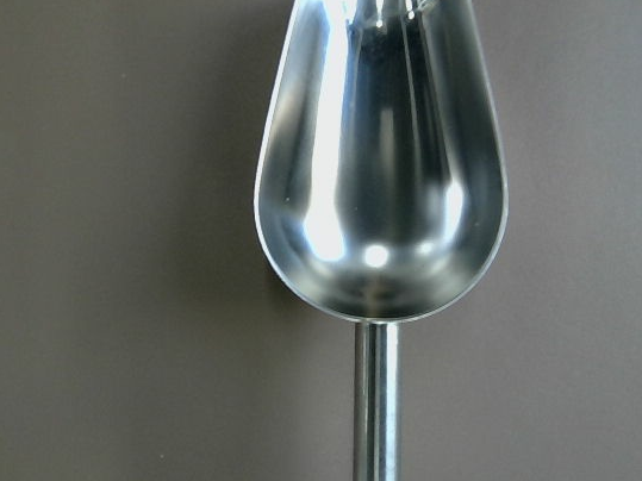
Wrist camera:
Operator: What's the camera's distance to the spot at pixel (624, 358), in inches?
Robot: Close to 9.7in.
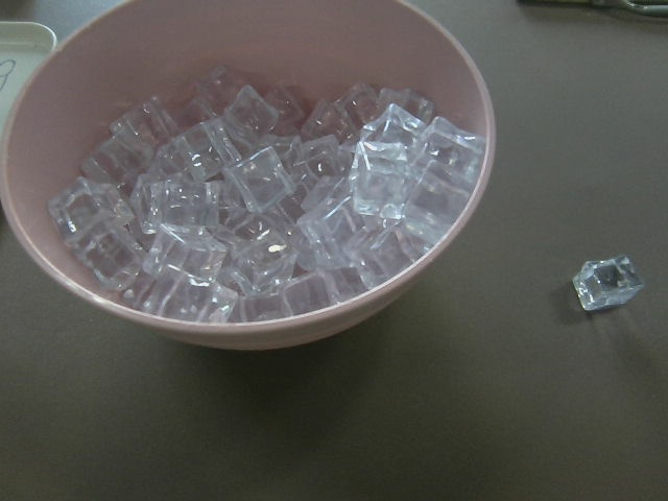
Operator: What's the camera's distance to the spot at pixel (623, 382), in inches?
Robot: Close to 8.9in.
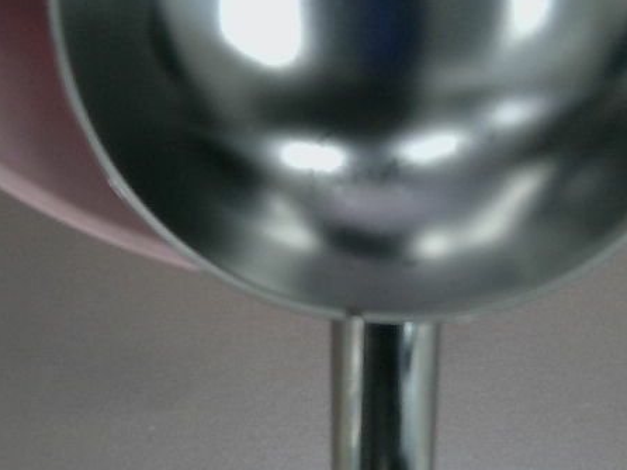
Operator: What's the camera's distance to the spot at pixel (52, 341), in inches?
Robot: Close to 7.9in.
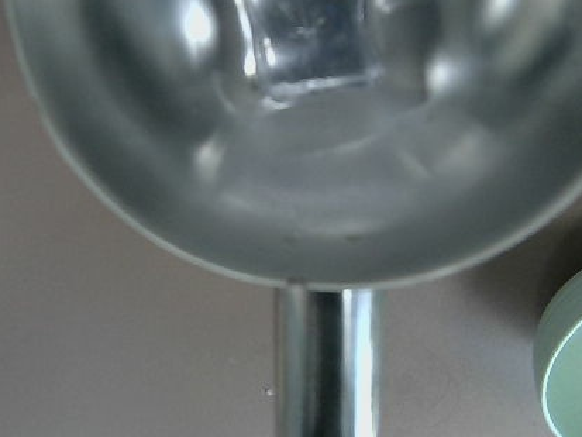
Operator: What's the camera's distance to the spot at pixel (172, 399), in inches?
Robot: Close to 16.1in.
